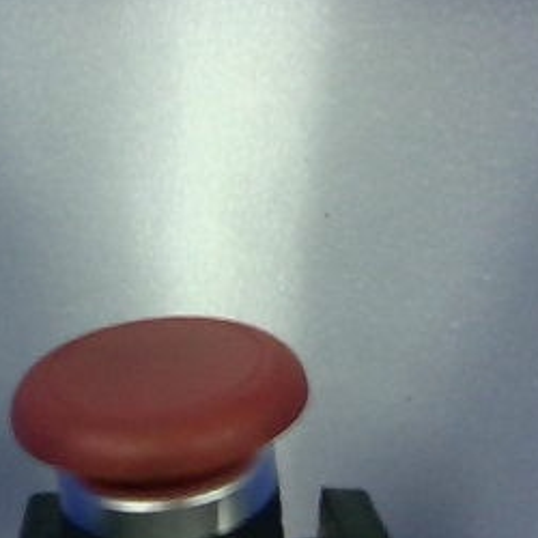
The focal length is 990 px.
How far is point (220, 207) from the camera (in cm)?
17.8
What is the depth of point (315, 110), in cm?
17.4
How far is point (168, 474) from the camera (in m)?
0.129
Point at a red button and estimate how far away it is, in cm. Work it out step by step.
Position in the image: (149, 407)
Edge pixels: (17, 433), (304, 379)
Apparent size = sqrt((304 - 17)**2 + (433 - 379)**2) = 292 px
Actual size ~ 4.1 cm
Distance = focal length * actual size / apparent size = 990 * 4.1 / 292 = 13.9 cm
